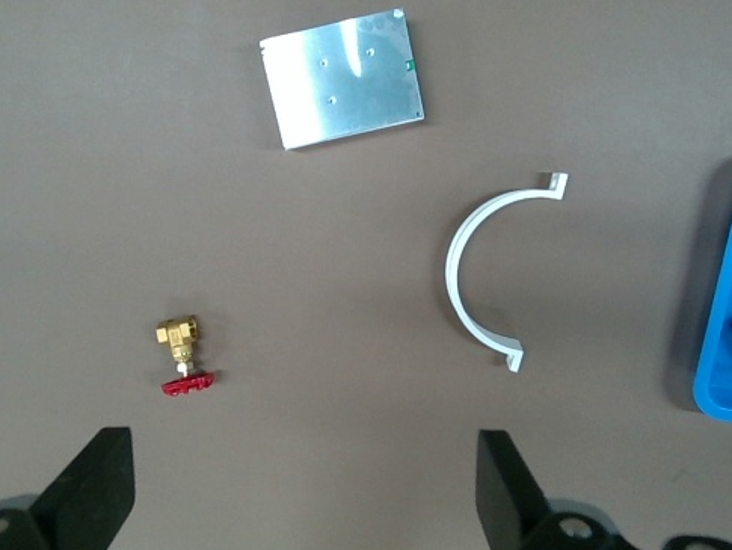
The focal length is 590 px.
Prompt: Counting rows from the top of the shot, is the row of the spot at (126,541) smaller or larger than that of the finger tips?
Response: Larger

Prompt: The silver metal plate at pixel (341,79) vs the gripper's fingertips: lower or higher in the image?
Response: Higher

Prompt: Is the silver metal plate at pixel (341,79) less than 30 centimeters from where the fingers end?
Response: No

